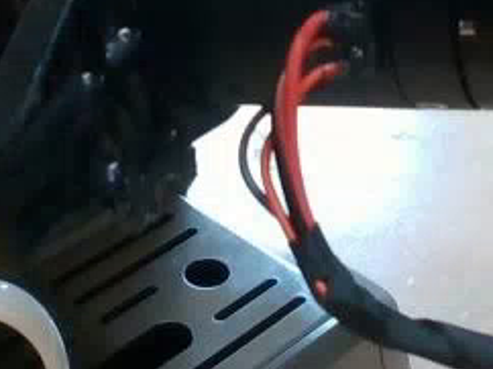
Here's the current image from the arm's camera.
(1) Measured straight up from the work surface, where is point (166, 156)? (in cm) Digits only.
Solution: 26.0
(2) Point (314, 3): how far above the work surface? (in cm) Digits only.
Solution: 29.4
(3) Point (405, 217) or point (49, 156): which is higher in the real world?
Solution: point (49, 156)
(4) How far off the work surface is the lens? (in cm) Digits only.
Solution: 38.2
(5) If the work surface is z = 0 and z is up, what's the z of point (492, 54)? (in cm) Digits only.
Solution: 28.8
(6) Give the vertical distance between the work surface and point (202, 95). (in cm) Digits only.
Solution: 27.1
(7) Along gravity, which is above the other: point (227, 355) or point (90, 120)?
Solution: point (90, 120)
